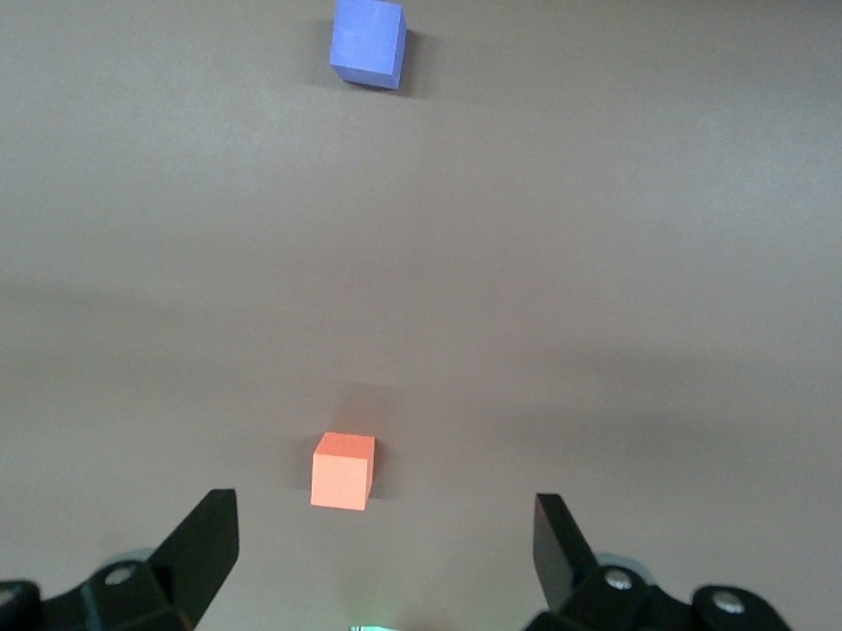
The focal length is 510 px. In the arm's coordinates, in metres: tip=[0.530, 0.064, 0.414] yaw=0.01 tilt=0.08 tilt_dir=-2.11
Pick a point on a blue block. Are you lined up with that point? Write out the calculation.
Blue block: at (370, 26)
Going straight down, the gripper lands at: (426, 302)
Error right in the picture ≈ -0.047 m
Error up in the picture ≈ 0.264 m
Picture right, in the arm's axes = (cos(yaw), sin(yaw)) = (cos(0.01), sin(0.01)) = (1.000, 0.010)
Picture up, in the arm's axes = (-sin(yaw), cos(yaw)) = (-0.010, 1.000)
Move = error right × picture right + error up × picture up = -0.047 × (1.000, 0.010) + 0.264 × (-0.010, 1.000) = (-0.050, 0.264) m
Target = tip + move = (0.530, 0.064) + (-0.050, 0.264) = (0.480, 0.328) m
Length of the move = √((-0.050)² + 0.264²) = 0.269 m
Lined up (within 0.02 m)? 0.269 ≥ 0.02, so no
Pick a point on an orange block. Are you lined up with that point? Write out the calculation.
Orange block: at (344, 459)
Going straight down, the gripper lands at: (426, 302)
Error right in the picture ≈ -0.091 m
Error up in the picture ≈ -0.165 m
Picture right, in the arm's axes = (cos(yaw), sin(yaw)) = (cos(0.01), sin(0.01)) = (1.000, 0.010)
Picture up, in the arm's axes = (-sin(yaw), cos(yaw)) = (-0.010, 1.000)
Move = error right × picture right + error up × picture up = -0.091 × (1.000, 0.010) + (-0.165) × (-0.010, 1.000) = (-0.089, -0.166) m
Target = tip + move = (0.530, 0.064) + (-0.089, -0.166) = (0.441, -0.102) m
Length of the move = √((-0.089)² + (-0.166)²) = 0.188 m
Lined up (within 0.02 m)? 0.188 ≥ 0.02, so no
